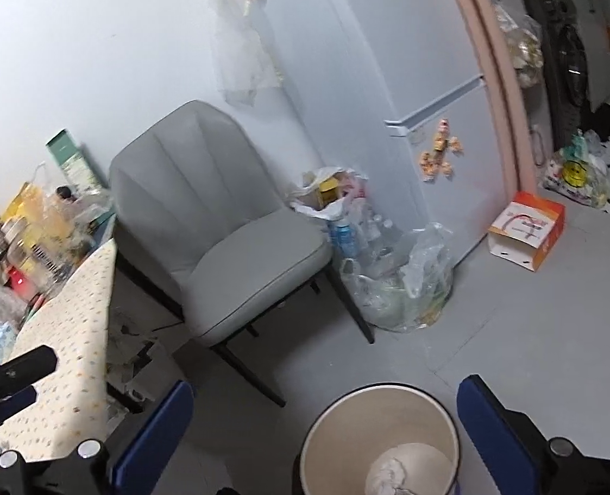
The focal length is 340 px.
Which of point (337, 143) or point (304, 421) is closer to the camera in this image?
point (304, 421)

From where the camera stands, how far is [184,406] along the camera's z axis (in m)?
0.097

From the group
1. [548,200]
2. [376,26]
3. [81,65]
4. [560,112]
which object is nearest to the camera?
[376,26]

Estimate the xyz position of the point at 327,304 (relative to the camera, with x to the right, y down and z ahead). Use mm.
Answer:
(87, 219, 1262)

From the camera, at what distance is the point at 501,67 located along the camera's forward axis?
2.694ft

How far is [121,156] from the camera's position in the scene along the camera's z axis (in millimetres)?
984

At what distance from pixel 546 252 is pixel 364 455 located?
897 mm

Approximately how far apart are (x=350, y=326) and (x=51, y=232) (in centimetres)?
97.5

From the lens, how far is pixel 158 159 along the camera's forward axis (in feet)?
3.292

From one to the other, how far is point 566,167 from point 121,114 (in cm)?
170.4

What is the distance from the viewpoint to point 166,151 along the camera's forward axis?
3.312 ft

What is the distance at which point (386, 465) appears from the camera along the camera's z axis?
557 millimetres

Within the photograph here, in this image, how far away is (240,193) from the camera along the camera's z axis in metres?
1.065

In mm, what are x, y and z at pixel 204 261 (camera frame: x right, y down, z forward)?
(-324, 42, 1043)

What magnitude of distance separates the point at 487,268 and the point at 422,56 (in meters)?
0.729

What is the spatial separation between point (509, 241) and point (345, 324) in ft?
2.144

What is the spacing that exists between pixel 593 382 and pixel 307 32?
1.229 meters

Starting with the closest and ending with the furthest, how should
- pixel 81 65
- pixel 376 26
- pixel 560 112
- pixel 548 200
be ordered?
pixel 376 26
pixel 81 65
pixel 548 200
pixel 560 112

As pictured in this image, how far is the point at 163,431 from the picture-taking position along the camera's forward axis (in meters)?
0.080

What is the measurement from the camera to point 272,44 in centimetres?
92.8

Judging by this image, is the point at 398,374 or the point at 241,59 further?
the point at 241,59

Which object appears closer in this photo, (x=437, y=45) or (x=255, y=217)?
(x=437, y=45)

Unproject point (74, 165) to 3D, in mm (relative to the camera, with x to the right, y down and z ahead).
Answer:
(-759, -292, 887)
